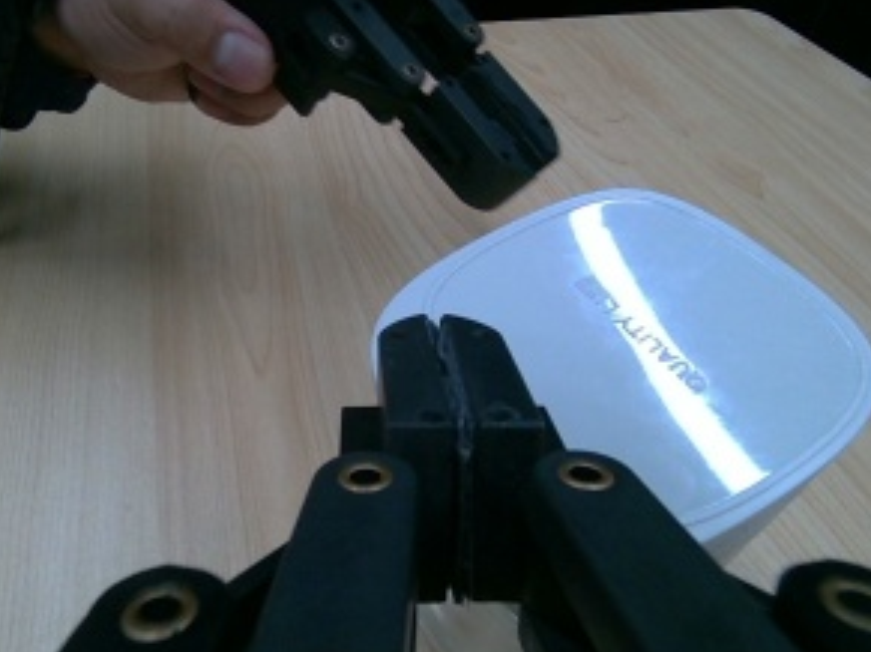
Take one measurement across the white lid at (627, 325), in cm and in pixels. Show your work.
True span ≈ 8.3 cm
Opposite edges: (489, 236), (831, 457)
Apparent span = √((831 - 489)² + (457 - 236)²) = 407 px
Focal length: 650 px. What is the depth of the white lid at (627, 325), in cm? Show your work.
Distance = focal length · true span / apparent span = 650 · 8.3 / 407 = 13.3 cm
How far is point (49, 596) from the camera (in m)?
0.203
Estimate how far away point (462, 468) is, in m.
0.079
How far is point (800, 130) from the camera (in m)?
0.430
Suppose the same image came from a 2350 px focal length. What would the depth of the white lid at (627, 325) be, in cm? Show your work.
Distance = focal length · true span / apparent span = 2350 · 8.3 / 407 = 47.9 cm
